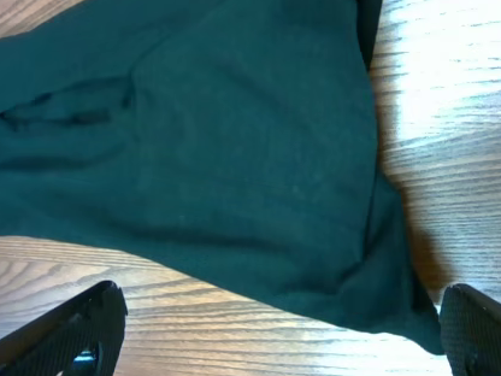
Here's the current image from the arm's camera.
[INFO] the dark fabric at (x=149, y=130) lateral position vs fingertips: Left: 10 centimetres.
[INFO] forward reach from the jaw tips to the dark fabric at (x=149, y=130): 21 centimetres.
